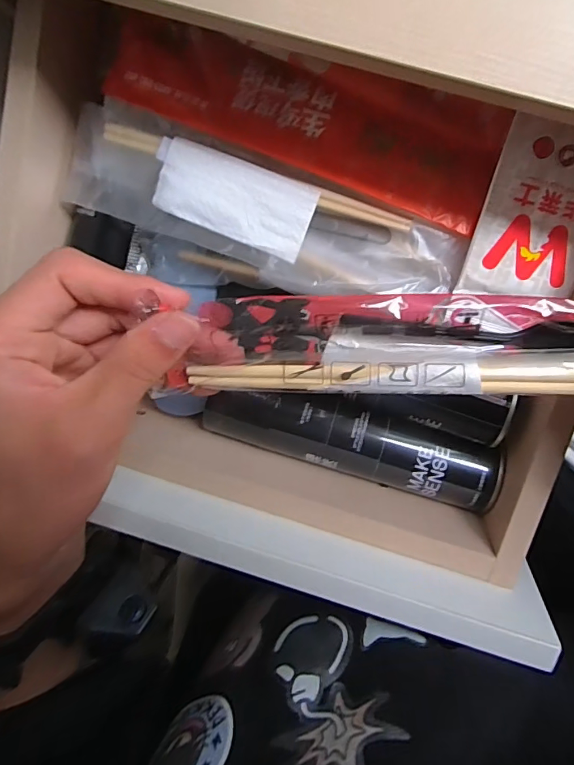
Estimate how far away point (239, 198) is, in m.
0.26
